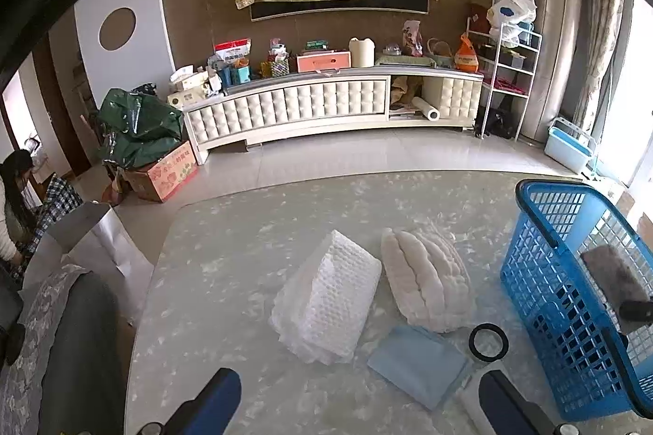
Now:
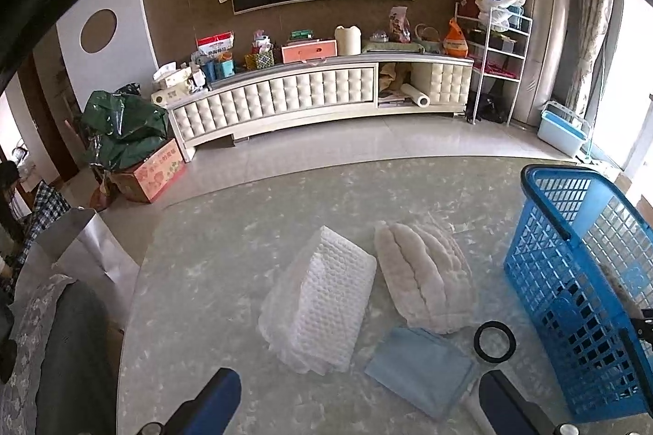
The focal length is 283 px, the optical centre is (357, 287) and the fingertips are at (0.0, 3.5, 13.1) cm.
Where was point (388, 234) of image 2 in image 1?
[393, 240]
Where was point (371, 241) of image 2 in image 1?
[377, 246]
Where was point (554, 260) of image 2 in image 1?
[545, 267]
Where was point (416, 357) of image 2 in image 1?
[415, 353]
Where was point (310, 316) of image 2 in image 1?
[319, 310]
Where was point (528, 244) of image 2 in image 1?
[522, 253]
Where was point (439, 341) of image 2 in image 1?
[437, 339]
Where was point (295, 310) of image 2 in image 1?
[306, 304]
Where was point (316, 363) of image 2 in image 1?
[323, 353]
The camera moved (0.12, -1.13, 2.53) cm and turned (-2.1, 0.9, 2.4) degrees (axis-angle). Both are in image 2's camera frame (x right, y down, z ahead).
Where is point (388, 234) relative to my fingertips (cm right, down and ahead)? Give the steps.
Match in image 1: (393, 240)
Lens distortion: small
With the camera's turn undone = (393, 240) rotated by (2.1, -0.9, -2.4) degrees = (386, 228)
Disparity in y = 228 - 234 = -6 px, too small to triangulate
Depth: about 31.5 cm
Right of the camera = (x - centre x) * depth / focal length = (388 - 357) * 31.5 / 283 = 3.5 cm
Down from the camera = (y - centre y) * depth / focal length = (234 - 287) * 31.5 / 283 = -5.9 cm
From the fingertips = (right, down, depth) - fingertips = (3.5, -5.9, 31.5) - (0.0, 3.5, 13.1) = (3.5, -9.4, 18.4) cm
Is that point where the fingertips would close? no
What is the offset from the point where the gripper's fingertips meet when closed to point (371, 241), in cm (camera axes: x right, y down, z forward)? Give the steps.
Match in image 1: (377, 246)
Lens distortion: small
With the camera's turn undone = (377, 246) rotated by (2.1, -0.9, -2.4) degrees = (371, 235)
Disparity in y = 235 - 241 = -6 px, too small to triangulate
Depth: about 33.5 cm
Right of the camera = (x - centre x) * depth / focal length = (371 - 357) * 33.5 / 283 = 1.7 cm
Down from the camera = (y - centre y) * depth / focal length = (241 - 287) * 33.5 / 283 = -5.4 cm
From the fingertips = (right, down, depth) - fingertips = (1.7, -5.4, 33.5) - (0.0, 3.5, 13.1) = (1.7, -8.9, 20.4) cm
Is that point where the fingertips would close? no
